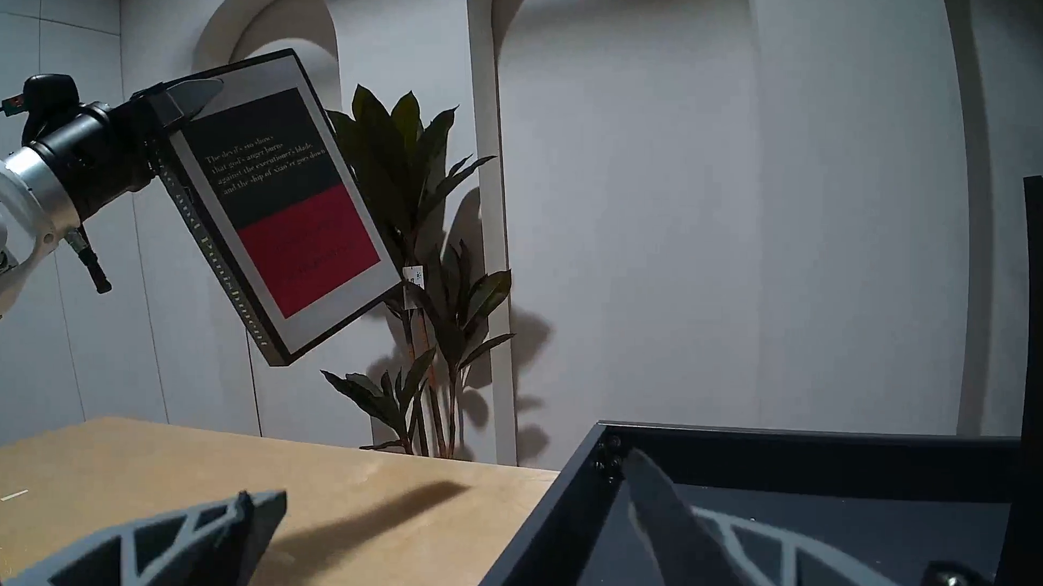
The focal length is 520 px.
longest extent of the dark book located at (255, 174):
26.5 centimetres
